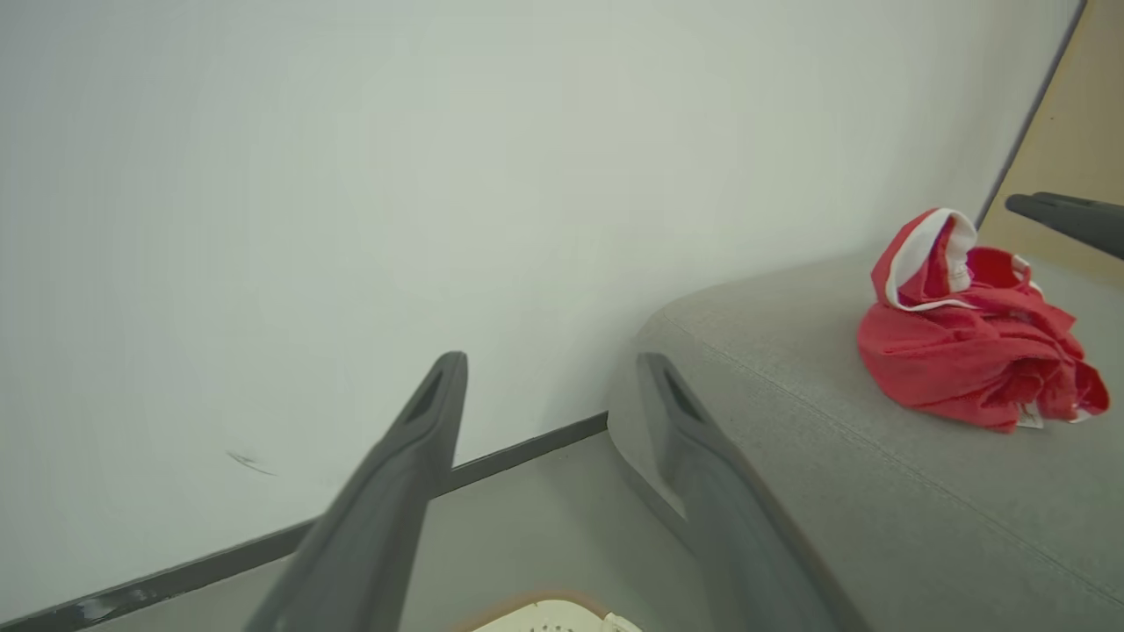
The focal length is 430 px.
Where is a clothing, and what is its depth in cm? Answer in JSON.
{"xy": [957, 360], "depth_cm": 32.4}
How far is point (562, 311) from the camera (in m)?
0.621
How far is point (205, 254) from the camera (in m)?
0.368
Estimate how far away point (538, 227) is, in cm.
53.7
